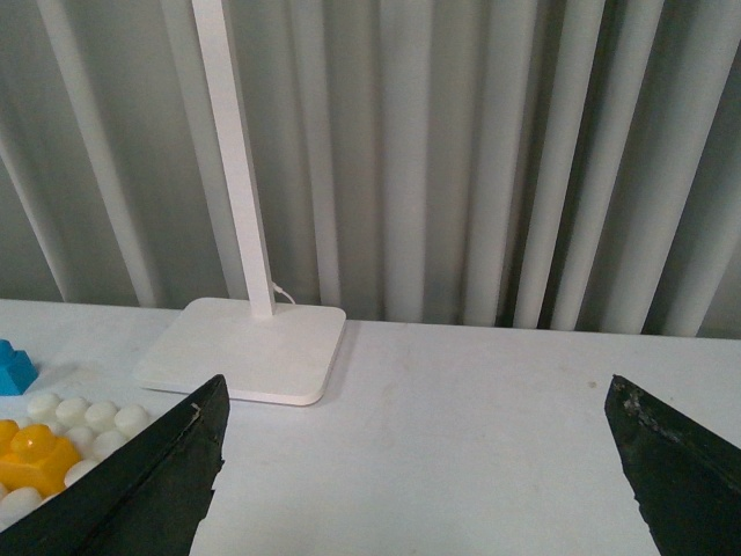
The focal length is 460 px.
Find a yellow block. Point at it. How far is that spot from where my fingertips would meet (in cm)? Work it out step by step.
Where the fingertips would meet: at (407, 387), depth ≈ 10.0 cm
Yellow block: at (37, 458), depth ≈ 34.0 cm
Forward = object depth - fingertip depth = 34.0 - 10.0 = 24.0 cm
Right of the fingertips ≈ -25.6 cm
Down from the fingertips ≈ 10.8 cm
Straight-line distance = sqrt(forward^2 + right^2 + down^2) = sqrt(24.0^2 + (-25.6)^2 + 10.8^2) = 36.7 cm
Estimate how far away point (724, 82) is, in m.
0.410
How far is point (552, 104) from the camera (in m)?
0.452
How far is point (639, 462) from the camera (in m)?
0.088
